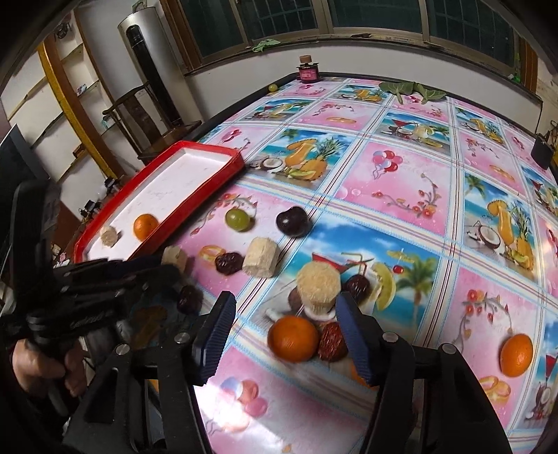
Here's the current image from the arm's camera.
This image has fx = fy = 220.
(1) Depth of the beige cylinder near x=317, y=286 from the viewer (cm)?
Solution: about 13.6 centimeters
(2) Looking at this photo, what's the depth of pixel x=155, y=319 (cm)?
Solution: about 18.1 centimeters
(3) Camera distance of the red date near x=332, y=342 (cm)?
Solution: about 12.9 centimeters
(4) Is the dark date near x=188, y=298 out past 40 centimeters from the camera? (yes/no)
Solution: no
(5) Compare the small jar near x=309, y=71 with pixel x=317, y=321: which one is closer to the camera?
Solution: pixel x=317, y=321
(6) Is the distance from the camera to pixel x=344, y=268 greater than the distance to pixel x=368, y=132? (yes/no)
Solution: no
